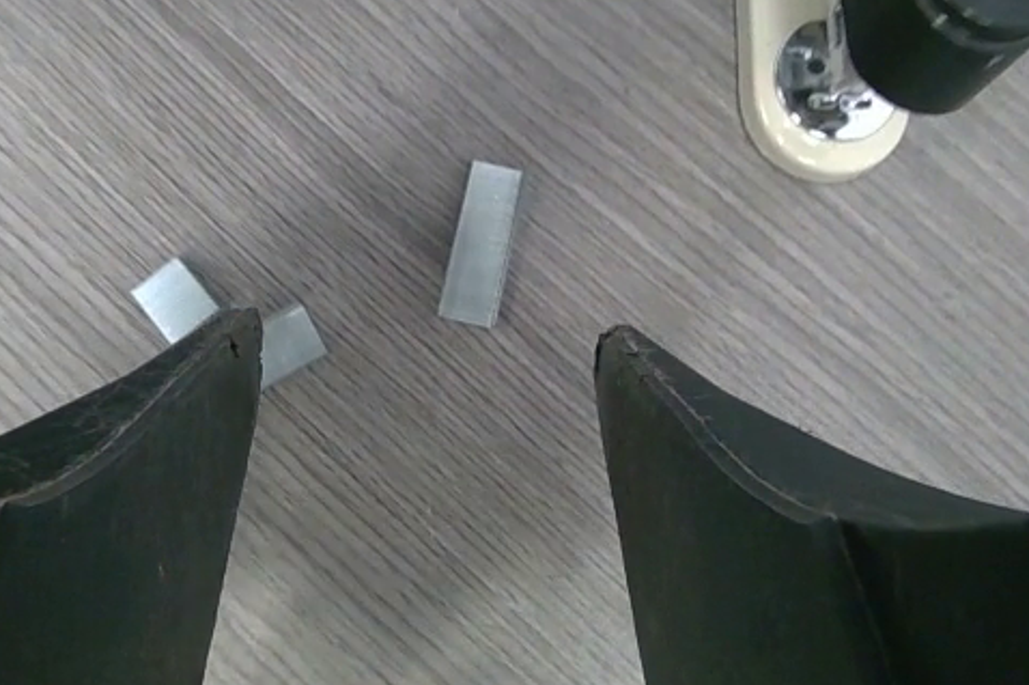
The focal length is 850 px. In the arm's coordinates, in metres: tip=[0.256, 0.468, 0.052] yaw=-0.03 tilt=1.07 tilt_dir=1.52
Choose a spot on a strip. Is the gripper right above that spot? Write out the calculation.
Strip: at (476, 270)
Where the gripper would land: (422, 352)
Offset right in the picture ≈ 0.011 m
Offset up in the picture ≈ 0.017 m
Picture right, in the arm's axes = (cos(yaw), sin(yaw)) = (cos(-0.03), sin(-0.03)) = (1.000, -0.030)
Picture up, in the arm's axes = (-sin(yaw), cos(yaw)) = (0.030, 1.000)
Move = offset right * picture right + offset up * picture up = 0.011 * (1.000, -0.030) + 0.017 * (0.030, 1.000) = (0.012, 0.017) m
Target = tip + move = (0.256, 0.468) + (0.012, 0.017) = (0.268, 0.485) m
Distance to move = sqrt(0.012^2 + 0.017^2) = 0.021 m
Lined up (within 0.02 m)? 0.021 >= 0.02, so no
